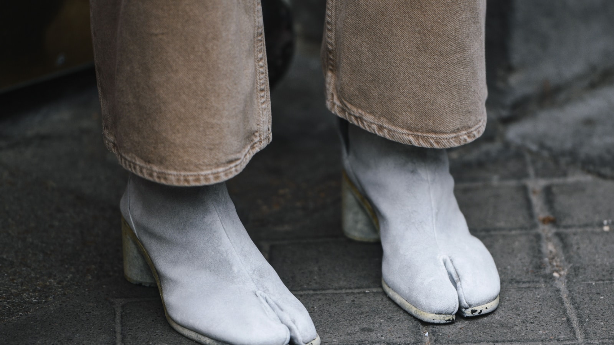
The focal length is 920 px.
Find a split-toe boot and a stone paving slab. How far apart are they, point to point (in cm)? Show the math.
Split-toe boot: pixel (416, 228), depth ≈ 75.7 cm
Stone paving slab: pixel (512, 319), depth ≈ 72.2 cm
Gap across the image ≈ 10.0 cm
Depth gap = 75.7 - 72.2 = 3.5 cm
Straight-line distance = sqrt(gap across the image^2 + depth gap^2) = sqrt(10.0^2 + 3.5^2) = 10.6 cm
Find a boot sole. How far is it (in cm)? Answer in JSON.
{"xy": [370, 232], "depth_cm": 84.7}
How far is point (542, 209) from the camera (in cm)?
91.2
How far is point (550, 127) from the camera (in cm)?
112.2
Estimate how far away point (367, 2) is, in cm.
69.7
